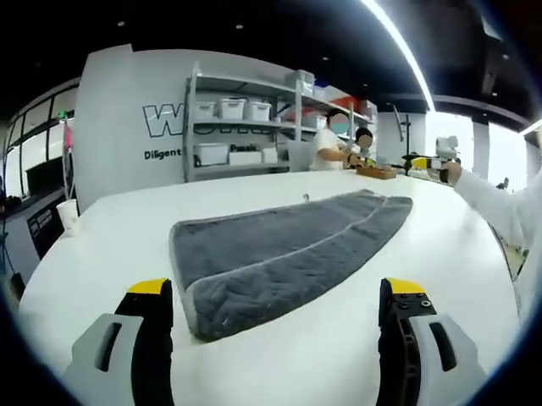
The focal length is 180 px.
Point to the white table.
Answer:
[118,227]

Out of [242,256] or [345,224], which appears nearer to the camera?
[242,256]

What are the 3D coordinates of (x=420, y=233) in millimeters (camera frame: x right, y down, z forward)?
(340, 73, 312)

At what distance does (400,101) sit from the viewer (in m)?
3.87

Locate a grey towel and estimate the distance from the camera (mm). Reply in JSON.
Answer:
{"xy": [288, 249], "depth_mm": 263}

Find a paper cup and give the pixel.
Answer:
(68, 213)

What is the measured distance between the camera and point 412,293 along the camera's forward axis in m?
0.07

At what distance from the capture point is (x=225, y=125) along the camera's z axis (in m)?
2.46

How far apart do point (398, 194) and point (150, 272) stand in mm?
908

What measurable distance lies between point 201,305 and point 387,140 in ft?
22.41

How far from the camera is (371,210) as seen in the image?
0.45 m

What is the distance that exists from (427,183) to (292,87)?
246.8cm

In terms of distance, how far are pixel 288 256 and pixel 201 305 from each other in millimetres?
140

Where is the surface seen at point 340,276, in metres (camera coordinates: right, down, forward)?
(0.084, 0.093, 0.203)

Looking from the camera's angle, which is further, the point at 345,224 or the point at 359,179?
the point at 359,179

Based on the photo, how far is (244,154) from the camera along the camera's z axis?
2.32 meters

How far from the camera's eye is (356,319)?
0.14 m

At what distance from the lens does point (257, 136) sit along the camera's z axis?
2.83 meters

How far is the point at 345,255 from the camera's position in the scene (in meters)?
0.24

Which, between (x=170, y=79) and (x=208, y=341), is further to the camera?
(x=170, y=79)
